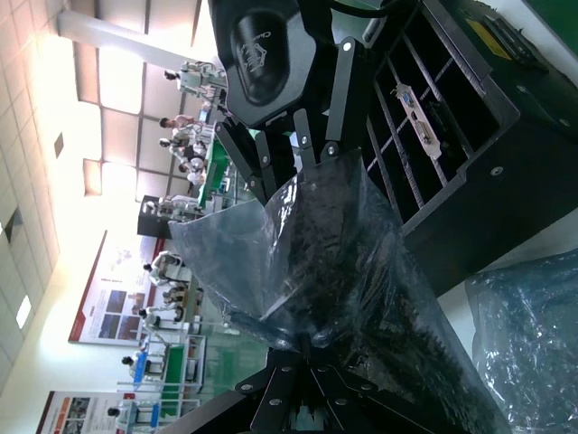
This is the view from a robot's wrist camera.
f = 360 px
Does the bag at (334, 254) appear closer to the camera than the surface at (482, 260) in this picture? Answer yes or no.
Yes
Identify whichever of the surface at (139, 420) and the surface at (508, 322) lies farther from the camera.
The surface at (139, 420) is deeper.
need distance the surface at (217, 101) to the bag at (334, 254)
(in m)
The distance is about 5.90 m.
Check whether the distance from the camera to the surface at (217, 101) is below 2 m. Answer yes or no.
No
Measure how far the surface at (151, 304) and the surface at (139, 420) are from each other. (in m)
~2.43 m
